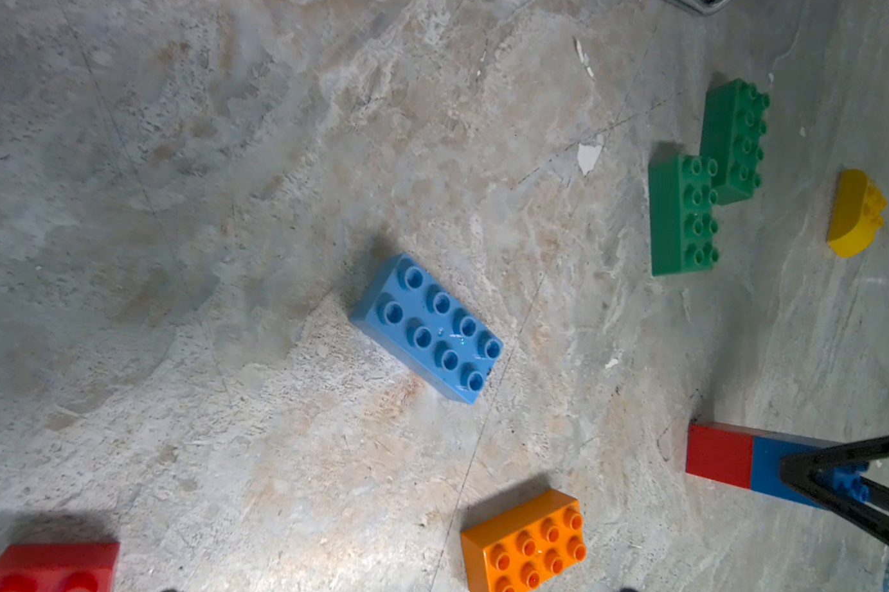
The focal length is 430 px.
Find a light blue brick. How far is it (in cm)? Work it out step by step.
Position in the image: (407, 313)
Endpoints: (371, 282), (488, 375)
Size in the image = √((488 - 371)² + (375 - 282)²) = 149 px
Actual size ≈ 6.5 cm
Depth = focal length × actual size / size in the image = 430 × 6.5 / 149 = 18.8 cm
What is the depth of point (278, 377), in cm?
17.5
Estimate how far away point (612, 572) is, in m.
0.273
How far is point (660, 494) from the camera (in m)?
0.290
